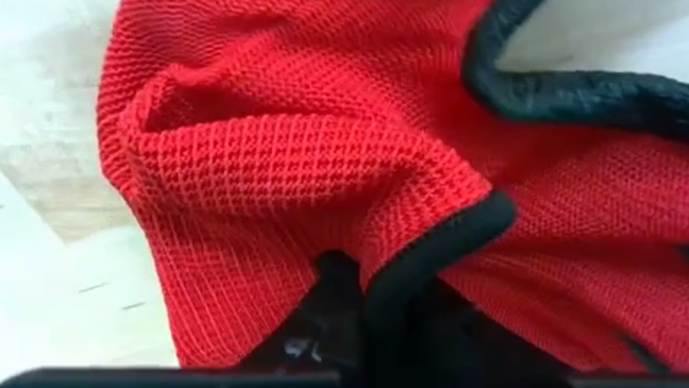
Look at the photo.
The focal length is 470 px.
[request] Can you tell how far the point at (628, 13) is from the camera? [cm] Answer in JSON.
[reply] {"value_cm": 8.8}
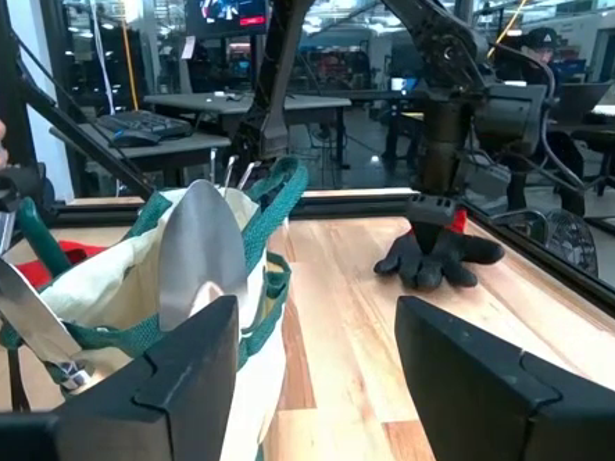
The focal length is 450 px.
[request] Can you tell how far the point at (204, 392) is from the camera? [cm] Answer in JSON.
[reply] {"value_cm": 7.4}
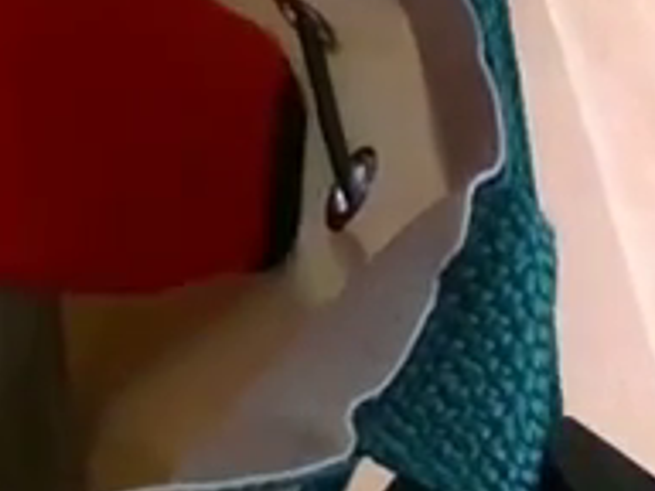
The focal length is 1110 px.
[request] Can you tell how far the point at (301, 479) is from the camera? [cm] Answer in JSON.
[reply] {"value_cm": 7.8}
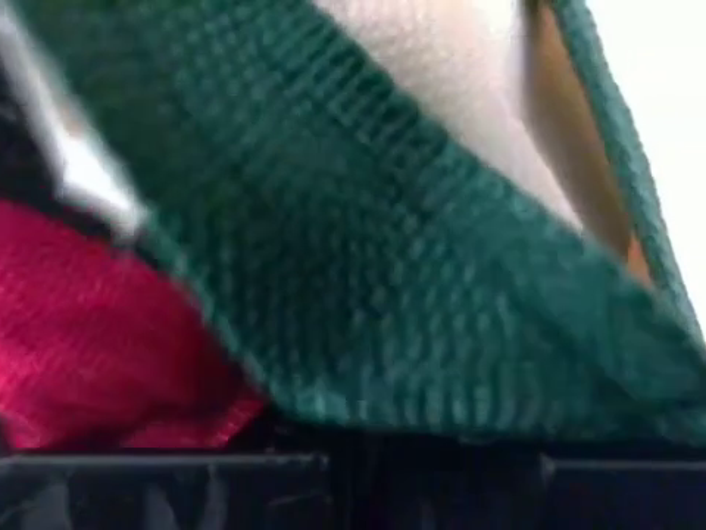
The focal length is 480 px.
[request] Can you tell how far the point at (652, 78) is from the camera? [cm] Answer in JSON.
[reply] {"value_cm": 14.4}
